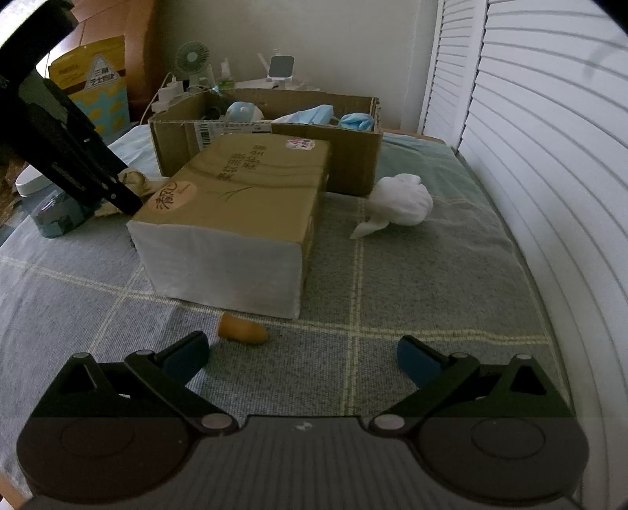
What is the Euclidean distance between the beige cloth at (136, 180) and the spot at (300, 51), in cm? 80.9 cm
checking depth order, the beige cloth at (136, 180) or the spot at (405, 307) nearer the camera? the spot at (405, 307)
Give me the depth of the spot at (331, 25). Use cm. 66.2 cm
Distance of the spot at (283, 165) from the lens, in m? 0.174 m
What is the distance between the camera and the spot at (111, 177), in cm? 17.5 cm
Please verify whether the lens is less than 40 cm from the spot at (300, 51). no
